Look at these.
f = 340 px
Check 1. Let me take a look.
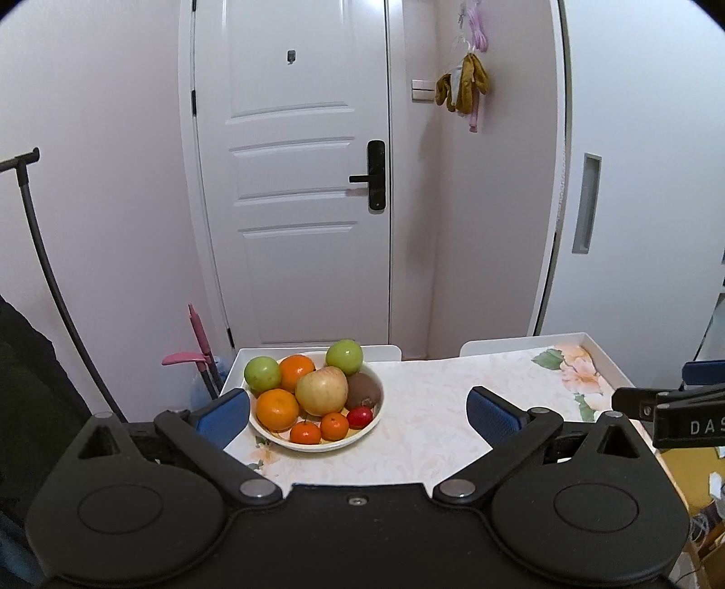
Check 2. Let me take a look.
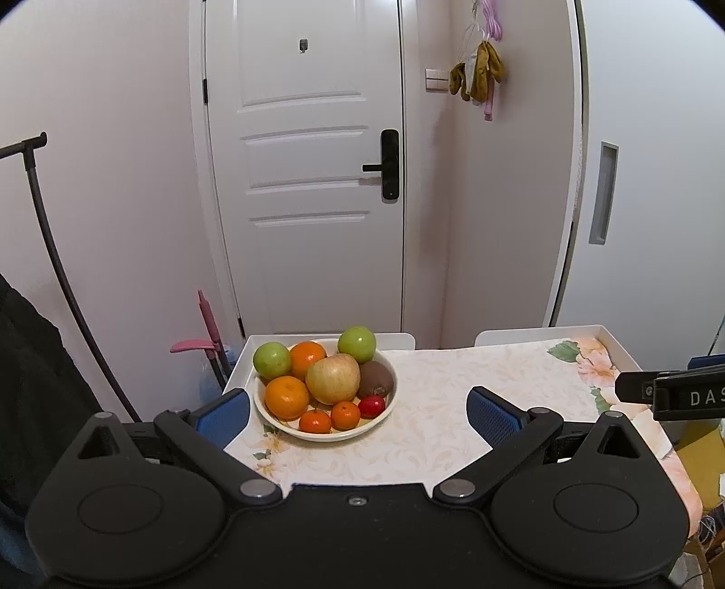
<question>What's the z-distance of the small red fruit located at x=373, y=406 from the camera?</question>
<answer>414 millimeters</answer>
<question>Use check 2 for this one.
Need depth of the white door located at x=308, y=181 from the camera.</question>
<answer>1238 millimeters</answer>
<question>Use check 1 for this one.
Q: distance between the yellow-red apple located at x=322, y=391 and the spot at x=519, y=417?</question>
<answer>343 millimeters</answer>
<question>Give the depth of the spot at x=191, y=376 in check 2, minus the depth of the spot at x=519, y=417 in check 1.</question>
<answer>1061 millimeters</answer>
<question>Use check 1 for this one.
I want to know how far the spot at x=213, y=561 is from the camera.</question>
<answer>39 millimeters</answer>
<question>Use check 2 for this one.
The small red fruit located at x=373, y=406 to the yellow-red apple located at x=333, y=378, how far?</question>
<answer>61 millimeters</answer>
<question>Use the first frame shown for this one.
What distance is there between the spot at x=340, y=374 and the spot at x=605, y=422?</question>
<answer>382 millimeters</answer>
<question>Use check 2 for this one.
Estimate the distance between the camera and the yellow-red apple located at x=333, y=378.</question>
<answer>408 millimeters</answer>
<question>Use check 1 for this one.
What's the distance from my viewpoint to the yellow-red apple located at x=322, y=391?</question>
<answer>420 millimeters</answer>
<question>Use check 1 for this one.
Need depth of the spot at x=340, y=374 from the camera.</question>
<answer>444 millimeters</answer>
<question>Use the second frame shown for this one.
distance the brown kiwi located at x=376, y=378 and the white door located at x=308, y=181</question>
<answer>1018 millimeters</answer>
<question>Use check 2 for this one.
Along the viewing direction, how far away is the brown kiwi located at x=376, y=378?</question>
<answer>445 millimeters</answer>
